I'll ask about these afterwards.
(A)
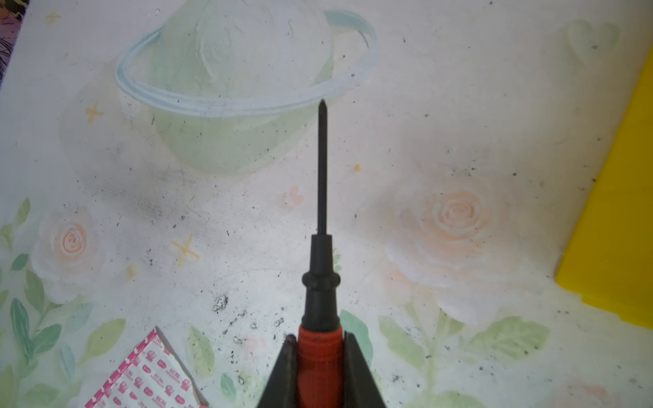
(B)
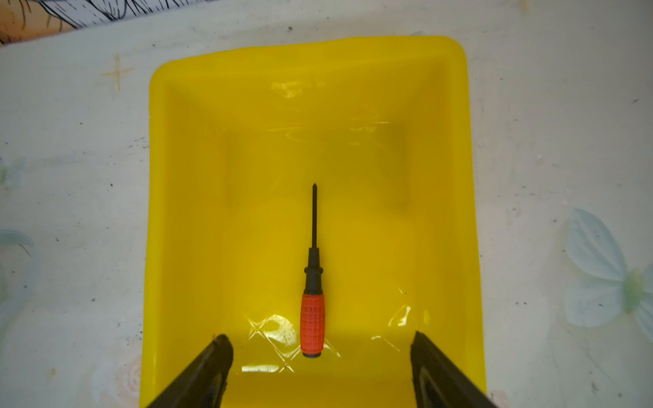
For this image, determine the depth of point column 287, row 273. I'd estimate 19.2 cm.
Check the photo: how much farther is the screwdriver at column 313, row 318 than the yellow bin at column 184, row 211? Depth difference is 2.8 cm.
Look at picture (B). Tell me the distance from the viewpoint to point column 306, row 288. Estimated at 17.8 cm.
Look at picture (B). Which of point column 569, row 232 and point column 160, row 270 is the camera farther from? That's point column 569, row 232.
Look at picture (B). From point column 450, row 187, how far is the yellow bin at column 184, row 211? I'd say 15.5 cm.
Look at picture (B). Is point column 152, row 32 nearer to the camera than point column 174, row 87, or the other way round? I'd say point column 174, row 87.
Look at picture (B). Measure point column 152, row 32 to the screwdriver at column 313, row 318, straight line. Looks like 29.7 cm.
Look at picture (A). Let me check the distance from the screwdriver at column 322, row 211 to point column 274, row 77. Approximately 17.9 cm.
